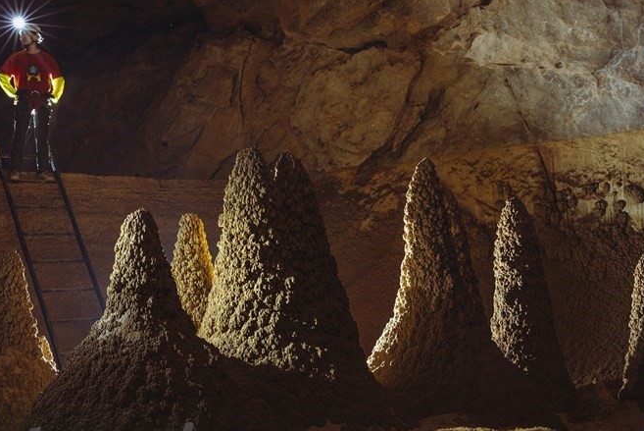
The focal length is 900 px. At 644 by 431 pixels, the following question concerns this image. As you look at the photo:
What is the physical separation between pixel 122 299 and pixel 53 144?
30.4 feet

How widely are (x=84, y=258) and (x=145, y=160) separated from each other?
4845 millimetres

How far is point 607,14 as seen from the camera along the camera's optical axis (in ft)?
33.7

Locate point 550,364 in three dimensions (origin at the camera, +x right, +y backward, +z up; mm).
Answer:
(2166, -8560, -1413)

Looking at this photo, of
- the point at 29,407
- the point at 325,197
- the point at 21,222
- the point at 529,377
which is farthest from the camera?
the point at 325,197

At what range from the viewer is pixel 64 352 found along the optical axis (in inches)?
370

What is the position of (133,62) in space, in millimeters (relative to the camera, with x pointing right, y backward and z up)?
(-2967, -14141, 2411)

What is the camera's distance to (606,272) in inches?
442

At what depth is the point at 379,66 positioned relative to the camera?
482 inches

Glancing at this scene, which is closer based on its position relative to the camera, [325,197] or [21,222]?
[21,222]

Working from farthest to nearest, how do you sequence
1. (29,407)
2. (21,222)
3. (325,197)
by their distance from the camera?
(325,197)
(21,222)
(29,407)

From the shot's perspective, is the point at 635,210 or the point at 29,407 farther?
the point at 635,210

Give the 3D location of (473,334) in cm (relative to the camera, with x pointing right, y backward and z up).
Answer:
(126, -751, -99)

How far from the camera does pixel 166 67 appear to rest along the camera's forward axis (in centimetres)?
1391

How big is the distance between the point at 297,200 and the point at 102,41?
9.46 m

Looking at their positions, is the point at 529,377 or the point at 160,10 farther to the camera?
the point at 160,10

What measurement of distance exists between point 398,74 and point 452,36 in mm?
1011

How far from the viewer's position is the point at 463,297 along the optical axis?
7559mm

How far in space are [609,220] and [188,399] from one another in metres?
7.45

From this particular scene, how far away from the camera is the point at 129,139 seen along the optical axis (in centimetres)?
1401

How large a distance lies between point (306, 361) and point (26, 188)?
18.1 feet

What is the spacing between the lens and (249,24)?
12671mm

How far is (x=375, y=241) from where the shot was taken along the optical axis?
40.9 feet
